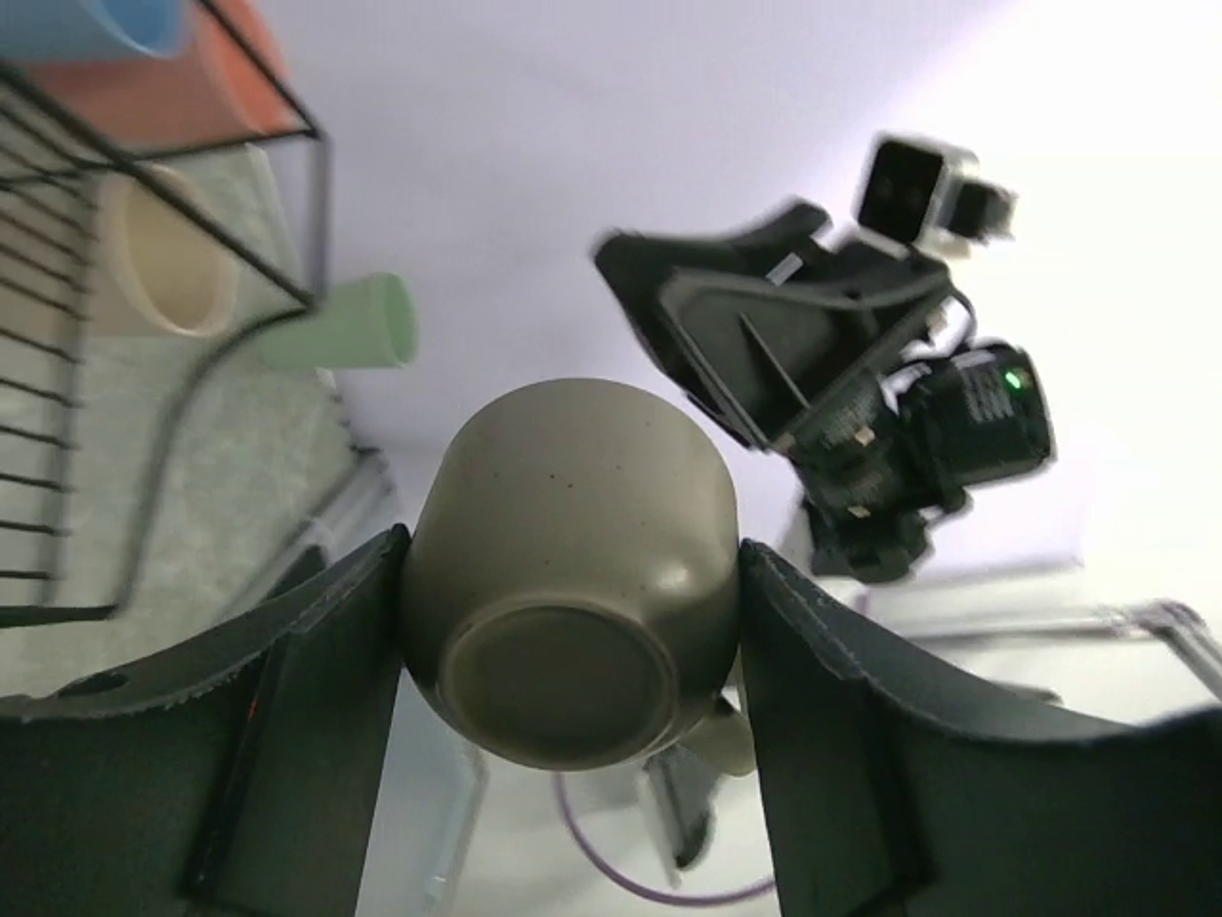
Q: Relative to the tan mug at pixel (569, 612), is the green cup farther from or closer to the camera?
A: farther
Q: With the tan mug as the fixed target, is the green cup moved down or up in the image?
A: down
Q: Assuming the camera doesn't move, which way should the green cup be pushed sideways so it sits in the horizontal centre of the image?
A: right
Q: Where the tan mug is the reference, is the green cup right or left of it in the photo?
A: left
